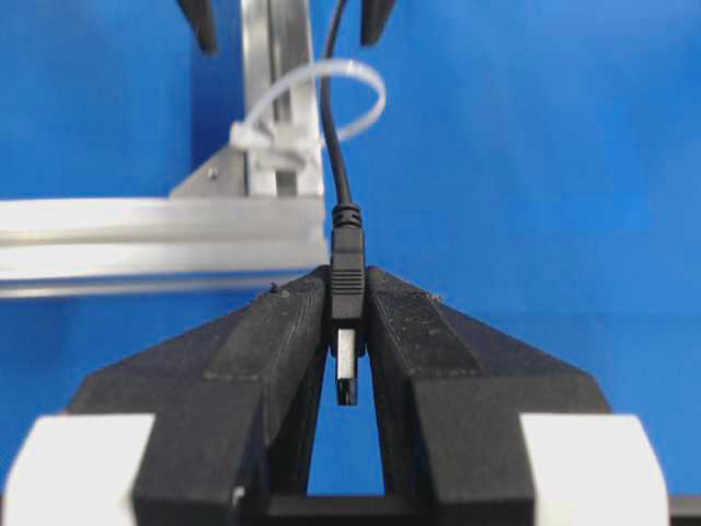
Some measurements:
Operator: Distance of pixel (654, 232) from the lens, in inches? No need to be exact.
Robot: Roughly 13 in.
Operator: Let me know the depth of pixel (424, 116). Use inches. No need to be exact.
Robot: Roughly 13 in.
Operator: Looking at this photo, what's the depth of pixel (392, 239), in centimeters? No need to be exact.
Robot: Roughly 30 cm.
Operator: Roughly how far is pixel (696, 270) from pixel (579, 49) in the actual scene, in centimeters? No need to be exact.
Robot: Roughly 13 cm.
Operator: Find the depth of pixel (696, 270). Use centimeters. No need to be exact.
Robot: Roughly 32 cm.
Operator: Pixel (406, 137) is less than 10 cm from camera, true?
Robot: No.
